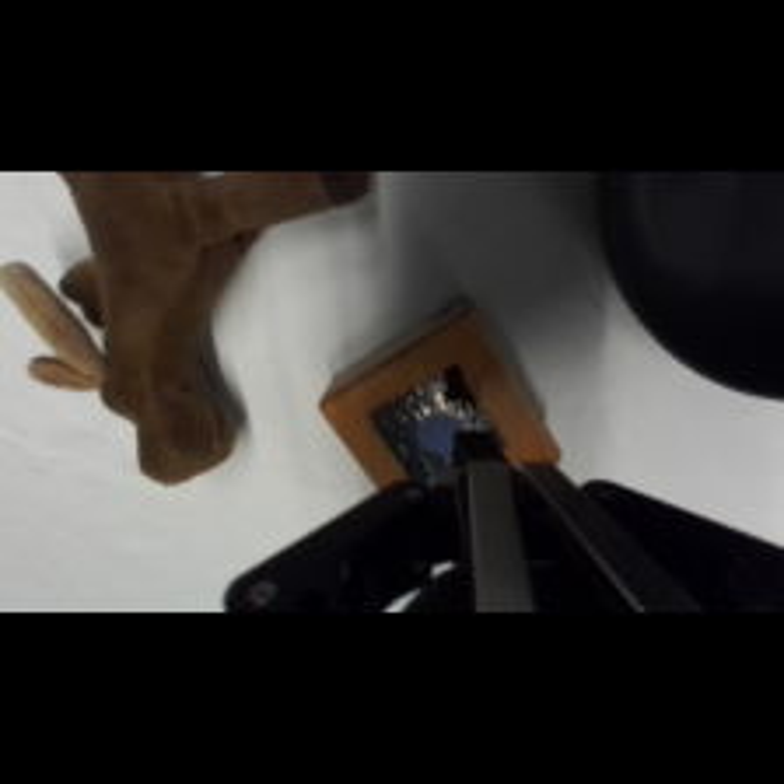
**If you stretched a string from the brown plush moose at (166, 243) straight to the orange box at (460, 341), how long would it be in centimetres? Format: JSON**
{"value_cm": 13.0}

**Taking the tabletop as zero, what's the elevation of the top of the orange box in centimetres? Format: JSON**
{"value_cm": 3.7}

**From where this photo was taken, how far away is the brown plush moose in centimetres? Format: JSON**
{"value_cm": 17.2}

